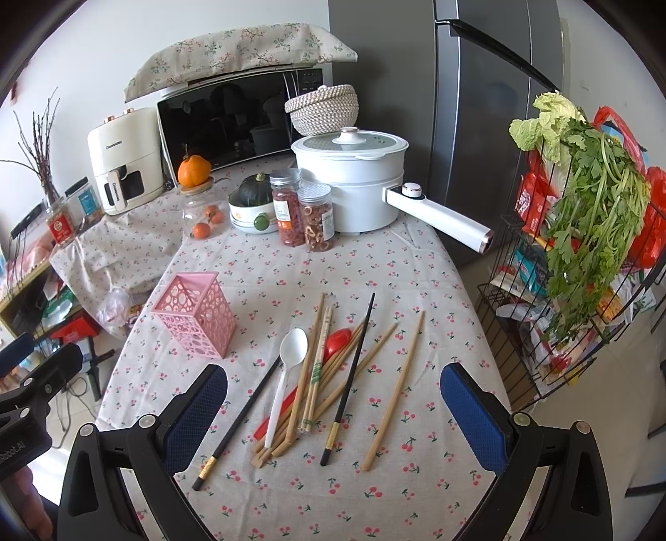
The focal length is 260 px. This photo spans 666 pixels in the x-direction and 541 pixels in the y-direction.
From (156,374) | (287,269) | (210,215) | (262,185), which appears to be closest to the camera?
(156,374)

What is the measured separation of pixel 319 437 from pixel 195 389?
21.2 cm

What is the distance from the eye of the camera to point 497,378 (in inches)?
10.92

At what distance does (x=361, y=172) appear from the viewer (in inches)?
15.95

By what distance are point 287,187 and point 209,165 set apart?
0.23 m

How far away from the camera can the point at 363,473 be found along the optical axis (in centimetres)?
21.5

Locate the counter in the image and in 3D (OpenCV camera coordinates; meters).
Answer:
[291, 279], at (-0.076, -0.024, 0.435)

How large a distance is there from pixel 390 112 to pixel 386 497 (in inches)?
33.63

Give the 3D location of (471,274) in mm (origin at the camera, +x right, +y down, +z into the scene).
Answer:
(504, -68, 856)

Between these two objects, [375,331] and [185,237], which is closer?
[375,331]

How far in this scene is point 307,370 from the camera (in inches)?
11.95

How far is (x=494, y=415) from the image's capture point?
6.6 centimetres

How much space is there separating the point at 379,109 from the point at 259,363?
0.77m

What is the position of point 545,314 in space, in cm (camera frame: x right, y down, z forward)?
(36.5, 3.7, 33.5)

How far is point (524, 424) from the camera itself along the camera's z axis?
0.06 metres

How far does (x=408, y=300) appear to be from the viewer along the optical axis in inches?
15.31

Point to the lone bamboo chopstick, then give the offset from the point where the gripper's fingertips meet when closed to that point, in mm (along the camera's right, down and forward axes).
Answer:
[396, 391], offset (71, 79, 150)

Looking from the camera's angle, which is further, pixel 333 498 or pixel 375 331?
pixel 375 331

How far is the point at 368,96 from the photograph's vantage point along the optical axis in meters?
0.65
